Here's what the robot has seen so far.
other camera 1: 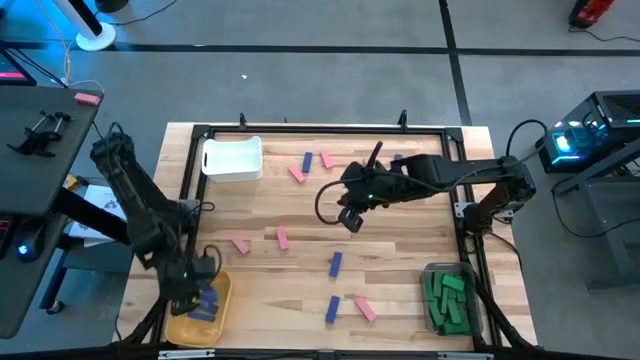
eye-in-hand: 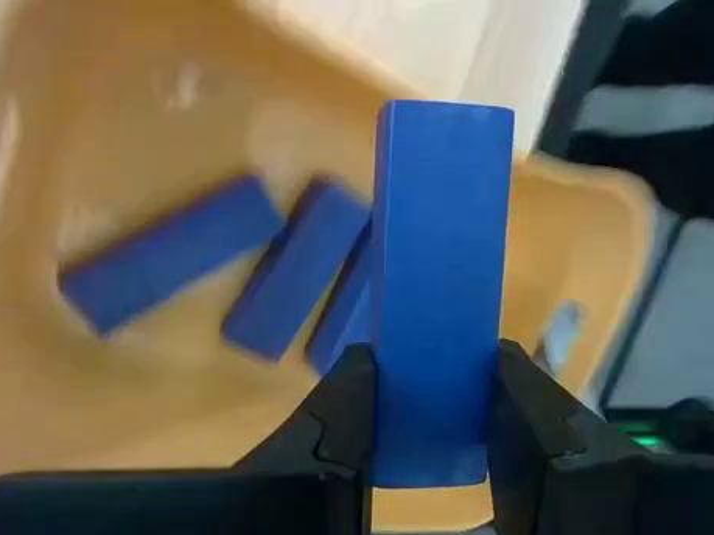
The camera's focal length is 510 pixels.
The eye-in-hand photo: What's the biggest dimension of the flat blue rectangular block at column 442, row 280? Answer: 6.7 cm
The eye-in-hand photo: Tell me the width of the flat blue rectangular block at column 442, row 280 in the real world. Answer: 2.3 cm
